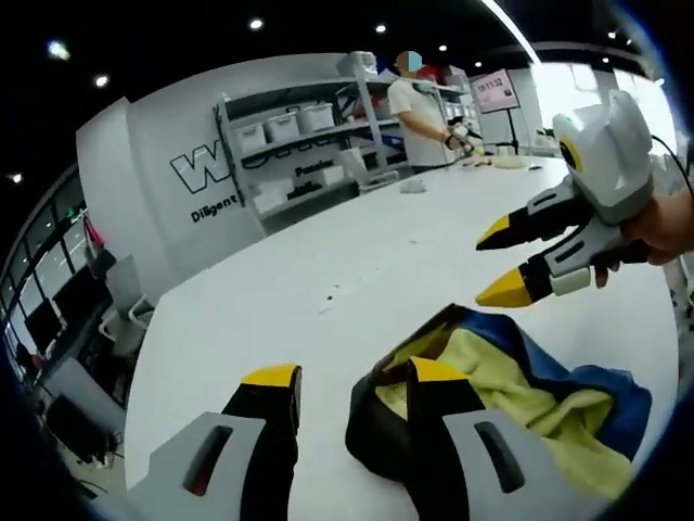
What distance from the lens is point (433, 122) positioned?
4.016 feet

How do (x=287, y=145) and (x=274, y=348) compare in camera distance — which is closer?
(x=274, y=348)

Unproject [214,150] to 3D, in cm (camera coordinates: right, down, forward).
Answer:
(-147.3, -117.0, 193.0)

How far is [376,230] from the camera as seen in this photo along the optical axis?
613mm

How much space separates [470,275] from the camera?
334 millimetres

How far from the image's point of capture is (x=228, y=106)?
1.528 m

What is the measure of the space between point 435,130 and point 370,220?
33.99 inches

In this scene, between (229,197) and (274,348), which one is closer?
(274,348)

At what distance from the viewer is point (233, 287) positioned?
53.8 centimetres

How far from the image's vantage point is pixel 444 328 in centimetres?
24.0

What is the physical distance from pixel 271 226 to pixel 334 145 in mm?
1382

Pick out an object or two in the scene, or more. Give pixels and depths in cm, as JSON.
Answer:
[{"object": "person", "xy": [416, 98], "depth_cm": 115.4}, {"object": "crumpled garment", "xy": [510, 384], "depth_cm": 14.7}, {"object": "white table", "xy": [325, 261], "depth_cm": 52.9}]

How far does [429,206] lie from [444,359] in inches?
22.19

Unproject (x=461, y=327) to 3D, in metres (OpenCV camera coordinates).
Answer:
(0.124, 0.076, 0.234)

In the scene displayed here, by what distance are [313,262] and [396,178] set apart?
1.803 metres

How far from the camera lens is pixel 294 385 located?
0.081m

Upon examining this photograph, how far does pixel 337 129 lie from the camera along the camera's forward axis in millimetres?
2010

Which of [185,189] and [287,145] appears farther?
[287,145]
